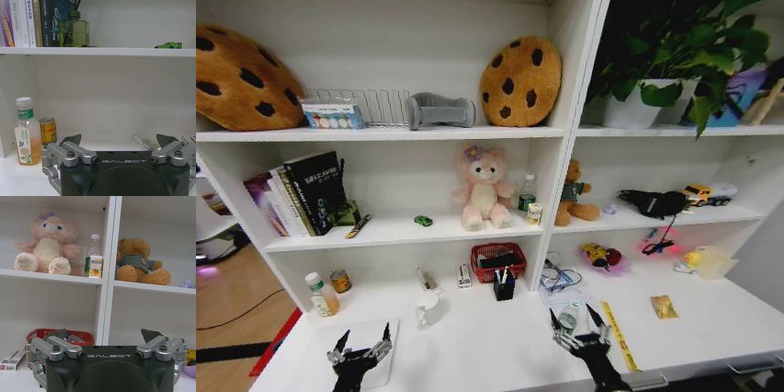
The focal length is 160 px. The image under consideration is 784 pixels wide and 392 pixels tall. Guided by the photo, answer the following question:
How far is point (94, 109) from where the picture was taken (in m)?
0.706

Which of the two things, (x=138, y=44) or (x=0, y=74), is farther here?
(x=138, y=44)

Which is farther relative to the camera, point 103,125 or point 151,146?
point 103,125

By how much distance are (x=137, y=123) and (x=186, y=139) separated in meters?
0.199

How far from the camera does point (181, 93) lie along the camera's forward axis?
2.058 feet

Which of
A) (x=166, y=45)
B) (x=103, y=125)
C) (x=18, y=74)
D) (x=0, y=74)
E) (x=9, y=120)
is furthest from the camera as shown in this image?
(x=103, y=125)

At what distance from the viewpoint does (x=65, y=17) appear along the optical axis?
1.873 ft

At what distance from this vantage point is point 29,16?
1.559 ft

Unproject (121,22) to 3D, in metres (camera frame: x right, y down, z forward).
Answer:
(0.090, -0.287, 0.607)

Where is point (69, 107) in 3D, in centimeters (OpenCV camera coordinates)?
(-12.4, 4.3, 72.4)

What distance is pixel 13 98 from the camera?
22.76 inches

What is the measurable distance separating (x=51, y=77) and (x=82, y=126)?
0.249 metres

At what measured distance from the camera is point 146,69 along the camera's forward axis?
630 millimetres

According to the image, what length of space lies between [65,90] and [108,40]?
10.70 inches

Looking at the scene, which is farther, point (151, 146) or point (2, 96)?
point (151, 146)

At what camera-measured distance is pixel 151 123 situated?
67.8 cm

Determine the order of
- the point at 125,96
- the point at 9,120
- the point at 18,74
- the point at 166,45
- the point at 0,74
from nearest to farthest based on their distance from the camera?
the point at 166,45 < the point at 0,74 < the point at 9,120 < the point at 18,74 < the point at 125,96

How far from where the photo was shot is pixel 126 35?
0.615 metres

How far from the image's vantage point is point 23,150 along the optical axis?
489mm

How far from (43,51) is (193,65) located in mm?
539

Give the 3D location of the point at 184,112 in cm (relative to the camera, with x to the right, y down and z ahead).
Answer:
(36.1, 6.1, 64.4)

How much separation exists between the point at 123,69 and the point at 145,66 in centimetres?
8.8

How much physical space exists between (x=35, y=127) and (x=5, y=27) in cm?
30.8
